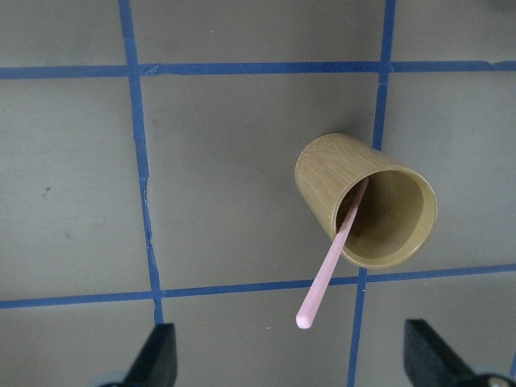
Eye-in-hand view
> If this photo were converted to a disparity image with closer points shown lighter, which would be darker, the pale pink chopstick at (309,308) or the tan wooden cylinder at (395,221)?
the tan wooden cylinder
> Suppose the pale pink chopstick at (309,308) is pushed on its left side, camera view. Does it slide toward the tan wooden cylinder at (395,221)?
yes
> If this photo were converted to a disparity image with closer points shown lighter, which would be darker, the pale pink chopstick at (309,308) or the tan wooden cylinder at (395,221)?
the tan wooden cylinder
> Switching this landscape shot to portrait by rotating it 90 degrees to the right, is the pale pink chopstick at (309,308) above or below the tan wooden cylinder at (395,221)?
above
